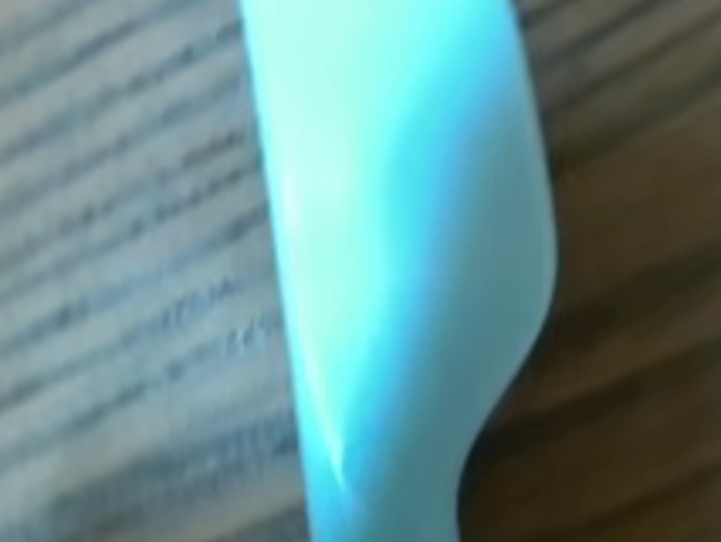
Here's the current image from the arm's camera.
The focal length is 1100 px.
Q: Camera-to-point 404,340 range? Tell me briefly.
A: Approximately 8.8 cm.
Q: Give the depth of point 275,299 relative to the camera. Tell me briefly.
A: The camera is 9.4 cm from point 275,299.
Q: Can you tell how far point 86,79 is from the camera? Tell me briefly.
A: Around 9.4 cm.
Q: i need the depth for point 214,38
Tell me briefly.
A: Estimated at 9.3 cm.
Q: From the camera, how far is point 269,526? Tell me briefly.
A: Roughly 9.5 cm from the viewpoint.
